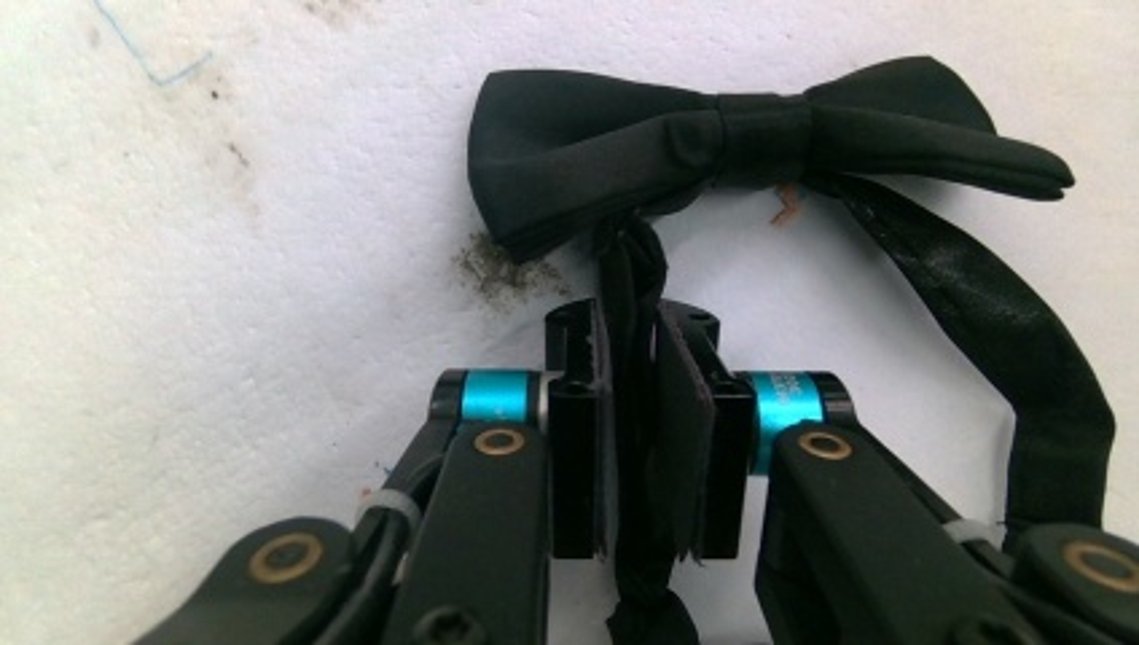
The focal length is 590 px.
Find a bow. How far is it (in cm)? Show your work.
Position in the image: (750, 127)
Edge pixels: (467, 171), (985, 112)
Apparent span = √((985 - 467)² + (171 - 112)²) = 521 px
Actual span ≈ 10.0 cm
Depth = focal length × actual span / apparent span = 590 × 10.0 / 521 = 11.3 cm
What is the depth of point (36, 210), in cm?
12.2
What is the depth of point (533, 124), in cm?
11.2
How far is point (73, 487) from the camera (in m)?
0.112
